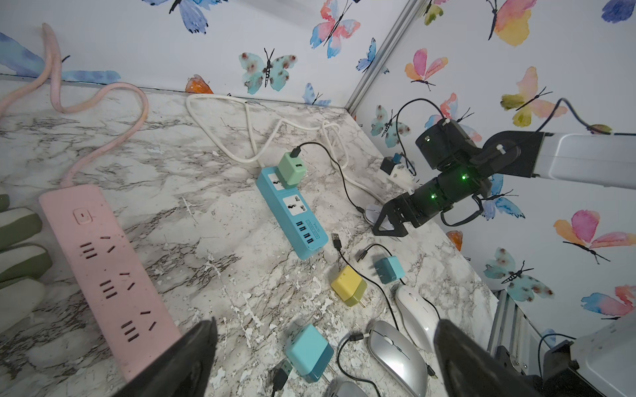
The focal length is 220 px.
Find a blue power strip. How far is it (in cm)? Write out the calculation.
Pixel: (296, 219)
Edge pixels: (265, 168), (316, 252)
Span in pixels = √((316 − 265)² + (252 − 168)²) = 98 px
True span ≈ 16.0 cm
Depth = focal length × true span ÷ span in pixels = 220 × 16.0 ÷ 98 = 35.9 cm
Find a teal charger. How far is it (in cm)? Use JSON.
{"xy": [308, 349], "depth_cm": 25.9}
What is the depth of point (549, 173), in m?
0.273
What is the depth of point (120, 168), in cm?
29.2
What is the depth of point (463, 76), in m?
0.609
